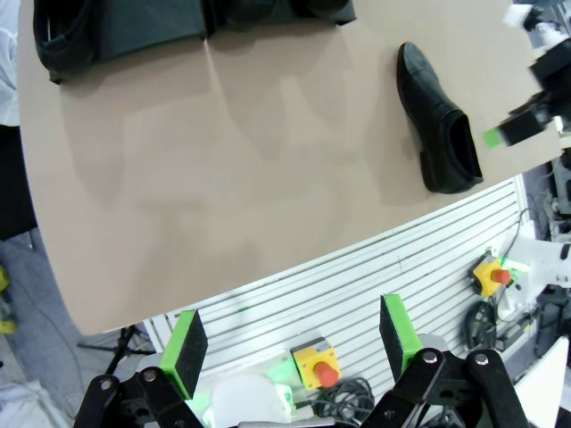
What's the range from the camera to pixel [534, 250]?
68.8 centimetres.
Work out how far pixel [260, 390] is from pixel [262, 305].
16.4 centimetres.
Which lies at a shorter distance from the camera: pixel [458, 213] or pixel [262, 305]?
Pixel [262, 305].
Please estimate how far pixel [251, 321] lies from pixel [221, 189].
28.3 centimetres.
